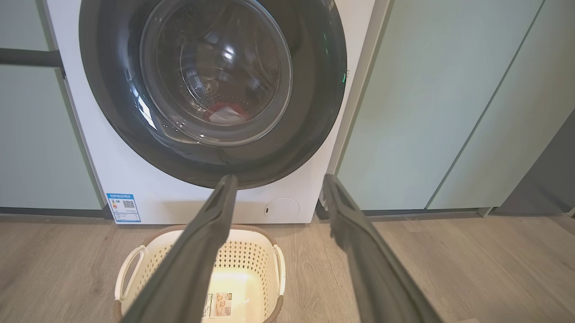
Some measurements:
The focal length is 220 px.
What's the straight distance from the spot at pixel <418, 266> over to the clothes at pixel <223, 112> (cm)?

76.0cm.

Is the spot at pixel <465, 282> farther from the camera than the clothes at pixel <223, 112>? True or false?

True.

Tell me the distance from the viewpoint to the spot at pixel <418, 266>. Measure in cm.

69.9cm.

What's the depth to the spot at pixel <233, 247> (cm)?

56.0cm.

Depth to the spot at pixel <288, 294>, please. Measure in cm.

56.1cm.

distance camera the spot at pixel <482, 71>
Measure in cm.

56.6cm.

